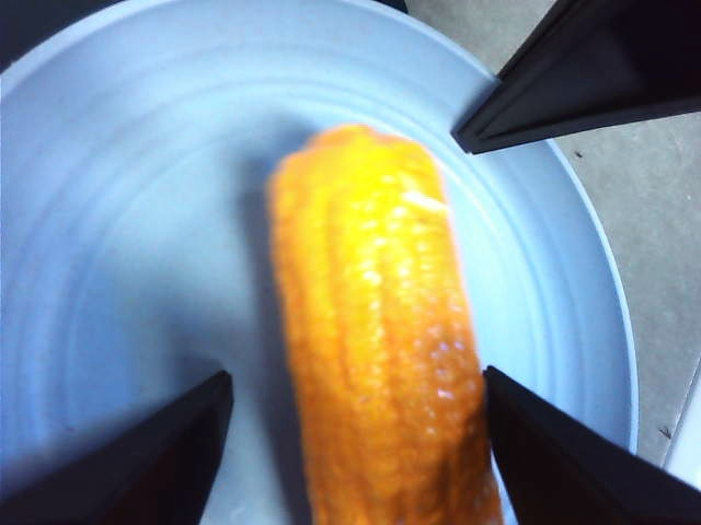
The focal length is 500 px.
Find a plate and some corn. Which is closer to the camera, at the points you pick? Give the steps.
Plate: pixel (130, 220), depth ≈ 13.4 cm
Corn: pixel (378, 361), depth ≈ 10.4 cm
Comparison: 10.4 < 13.4
Closer: corn
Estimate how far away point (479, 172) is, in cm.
18.2
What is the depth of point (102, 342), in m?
0.125
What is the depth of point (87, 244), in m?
0.126
